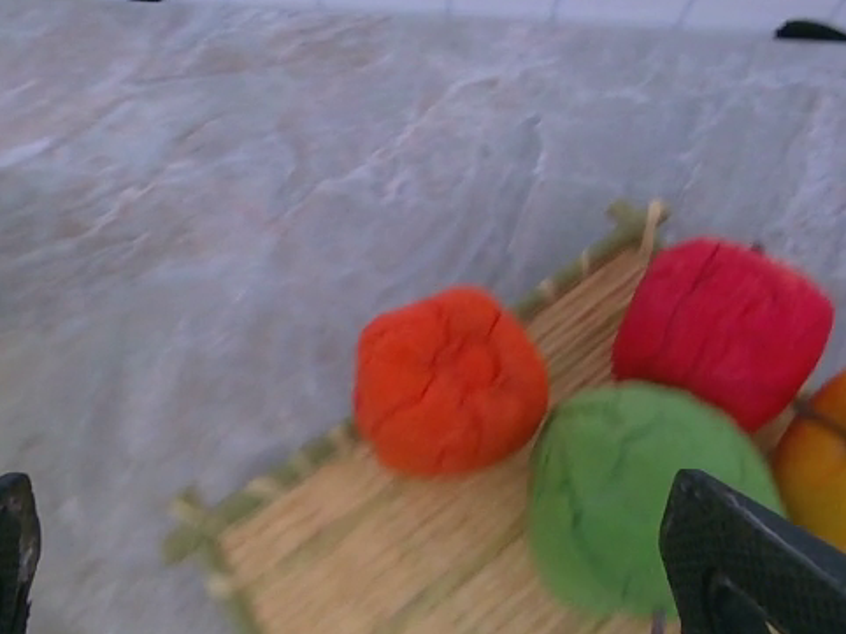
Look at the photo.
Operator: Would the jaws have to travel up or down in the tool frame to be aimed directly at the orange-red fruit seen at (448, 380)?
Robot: down
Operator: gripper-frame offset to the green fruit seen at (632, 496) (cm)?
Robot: right 7.3 centimeters / down 5.8 centimeters / forward 6.1 centimeters
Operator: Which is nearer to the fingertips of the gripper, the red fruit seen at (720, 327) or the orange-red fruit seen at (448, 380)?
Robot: the orange-red fruit
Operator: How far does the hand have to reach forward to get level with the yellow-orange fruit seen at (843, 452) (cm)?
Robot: roughly 7.5 centimeters
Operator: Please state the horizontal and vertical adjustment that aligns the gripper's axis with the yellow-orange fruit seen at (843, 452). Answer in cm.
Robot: right 13.5 centimeters / down 5.5 centimeters
